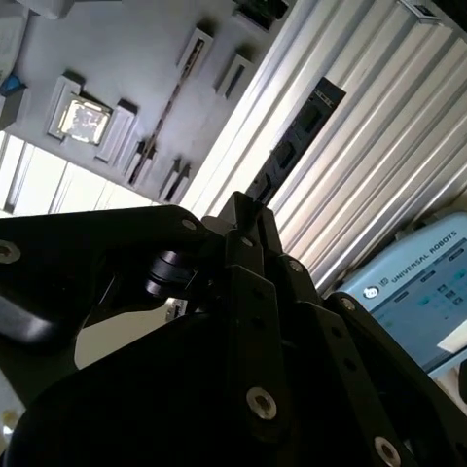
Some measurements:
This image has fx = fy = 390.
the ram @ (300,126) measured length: 0.051 m
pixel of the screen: (434,293)
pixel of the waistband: no waistband visible
